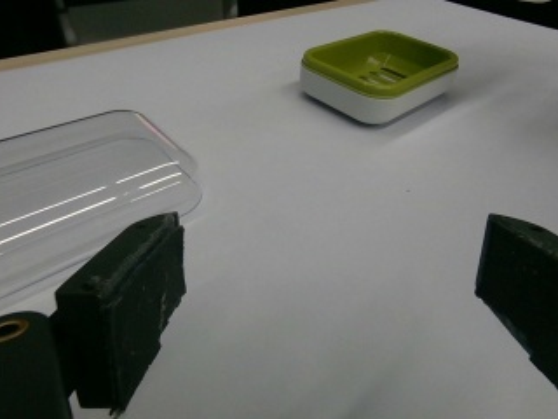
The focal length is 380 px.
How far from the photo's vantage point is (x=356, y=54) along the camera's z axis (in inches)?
14.11

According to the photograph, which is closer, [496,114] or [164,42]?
[496,114]

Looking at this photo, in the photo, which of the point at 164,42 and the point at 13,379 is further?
the point at 164,42

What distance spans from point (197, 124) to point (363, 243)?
16.2 centimetres

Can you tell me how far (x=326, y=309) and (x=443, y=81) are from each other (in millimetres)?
246

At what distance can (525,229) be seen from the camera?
84 mm

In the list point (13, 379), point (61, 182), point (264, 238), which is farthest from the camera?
point (61, 182)

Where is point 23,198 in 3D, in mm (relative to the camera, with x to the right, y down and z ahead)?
(-147, -6, 224)

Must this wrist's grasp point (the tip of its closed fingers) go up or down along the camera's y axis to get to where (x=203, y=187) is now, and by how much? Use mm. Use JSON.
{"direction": "up", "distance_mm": 21}

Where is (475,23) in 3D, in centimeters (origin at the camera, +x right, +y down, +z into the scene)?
(29.0, -27.5, 54.2)

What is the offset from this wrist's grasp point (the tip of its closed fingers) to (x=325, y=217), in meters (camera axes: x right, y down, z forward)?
(0.012, -0.003, 0.112)

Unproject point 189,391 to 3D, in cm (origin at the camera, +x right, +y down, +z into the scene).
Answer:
(-3.5, 7.2, 15.0)

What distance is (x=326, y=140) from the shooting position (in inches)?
11.31

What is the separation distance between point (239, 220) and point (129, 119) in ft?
0.43

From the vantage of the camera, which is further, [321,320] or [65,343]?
[321,320]

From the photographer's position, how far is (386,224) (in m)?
0.22

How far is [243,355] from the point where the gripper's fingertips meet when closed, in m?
0.08

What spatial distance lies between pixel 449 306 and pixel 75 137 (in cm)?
26.1

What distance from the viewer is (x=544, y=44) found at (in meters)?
0.49

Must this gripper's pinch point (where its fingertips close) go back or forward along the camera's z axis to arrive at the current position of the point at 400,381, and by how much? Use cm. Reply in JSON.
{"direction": "forward", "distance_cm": 4.2}

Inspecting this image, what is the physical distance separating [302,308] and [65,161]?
182 mm

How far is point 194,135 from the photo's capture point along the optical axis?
0.931ft

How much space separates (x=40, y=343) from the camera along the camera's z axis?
5.9 centimetres

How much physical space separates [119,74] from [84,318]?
340 millimetres

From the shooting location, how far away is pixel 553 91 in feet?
1.24

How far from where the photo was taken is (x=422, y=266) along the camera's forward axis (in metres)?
0.20

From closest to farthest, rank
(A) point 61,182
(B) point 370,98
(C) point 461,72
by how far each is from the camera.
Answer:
(A) point 61,182, (B) point 370,98, (C) point 461,72
